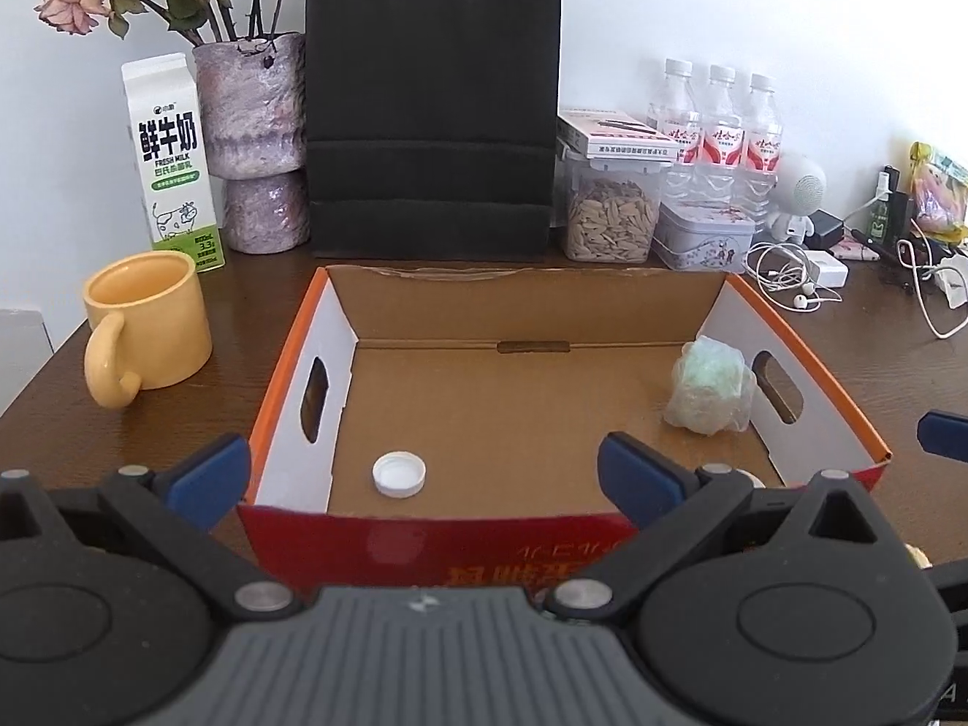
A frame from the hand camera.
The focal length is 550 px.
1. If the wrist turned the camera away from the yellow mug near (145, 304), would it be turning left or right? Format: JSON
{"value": "right"}
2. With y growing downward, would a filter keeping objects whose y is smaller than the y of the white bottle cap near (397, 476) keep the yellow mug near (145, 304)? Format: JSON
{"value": "yes"}
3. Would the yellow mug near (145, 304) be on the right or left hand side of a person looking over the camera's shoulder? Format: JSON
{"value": "left"}
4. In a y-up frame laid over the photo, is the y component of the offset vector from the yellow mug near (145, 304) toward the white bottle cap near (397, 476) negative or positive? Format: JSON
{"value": "negative"}
